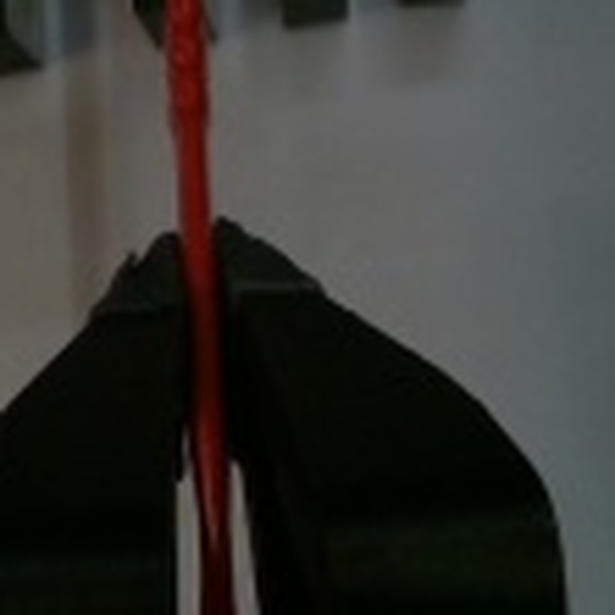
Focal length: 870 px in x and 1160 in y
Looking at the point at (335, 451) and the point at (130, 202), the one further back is the point at (130, 202).
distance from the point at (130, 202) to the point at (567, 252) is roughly 13.7 centimeters
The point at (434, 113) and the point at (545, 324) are 5.8 centimeters apart.
